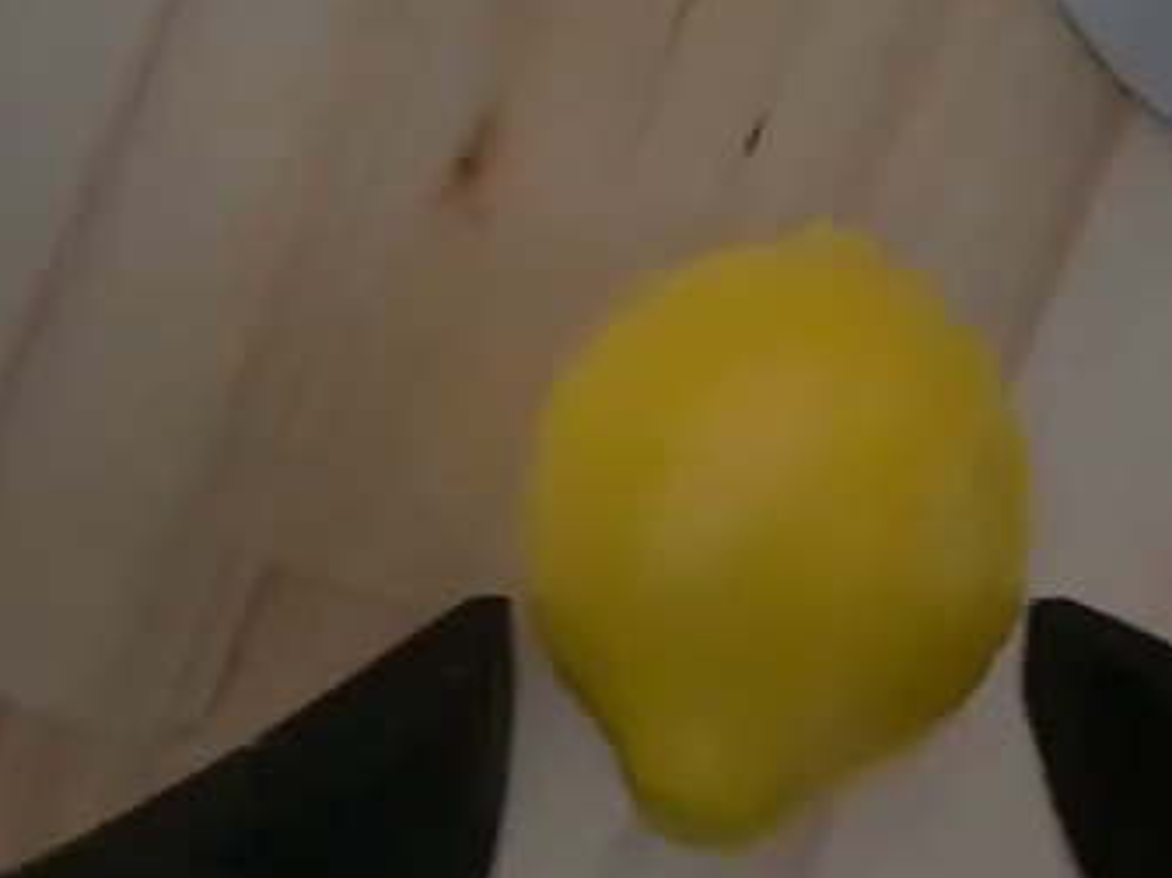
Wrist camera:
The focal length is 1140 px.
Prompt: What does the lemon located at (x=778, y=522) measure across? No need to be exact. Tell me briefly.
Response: The true width of the lemon located at (x=778, y=522) is 5 centimeters.

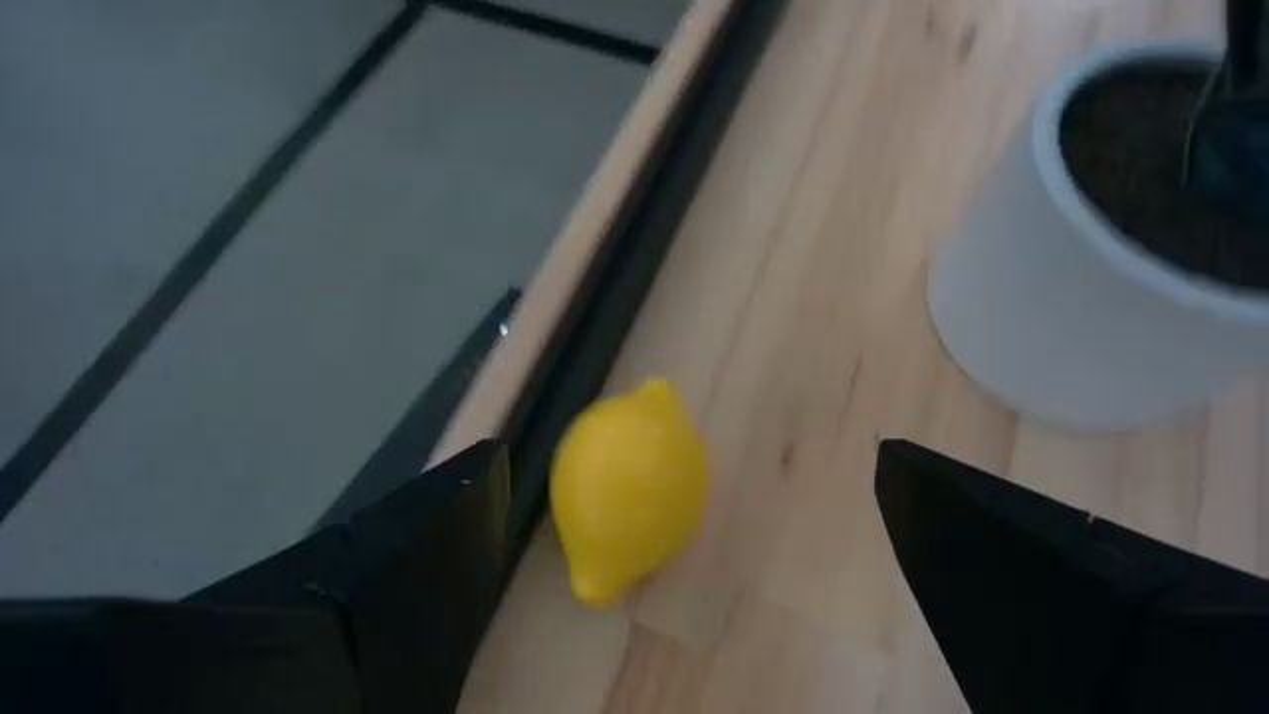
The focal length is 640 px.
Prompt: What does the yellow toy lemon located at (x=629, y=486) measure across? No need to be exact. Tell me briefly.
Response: The true width of the yellow toy lemon located at (x=629, y=486) is 5 centimeters.

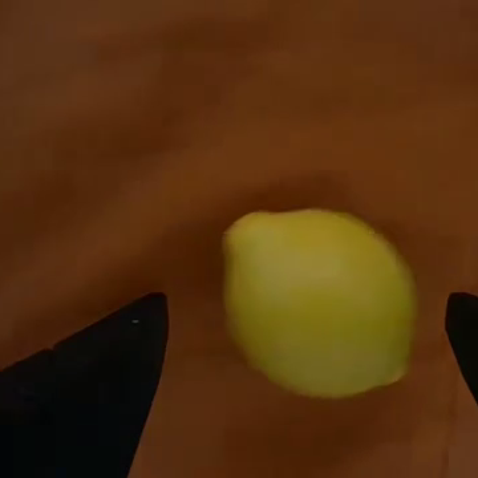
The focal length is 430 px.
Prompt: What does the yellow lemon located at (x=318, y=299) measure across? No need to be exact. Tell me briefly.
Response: The true width of the yellow lemon located at (x=318, y=299) is 5 centimeters.

